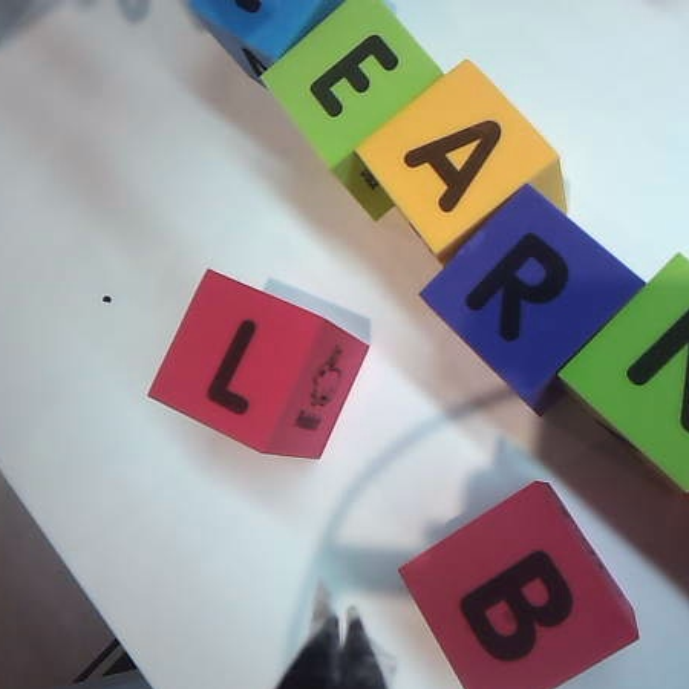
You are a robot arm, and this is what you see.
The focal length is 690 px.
width across the blue block at x=530, y=287 ... 5 centimetres
true distance the green block at x=683, y=427 to the blue block at x=530, y=287 ... 6 centimetres
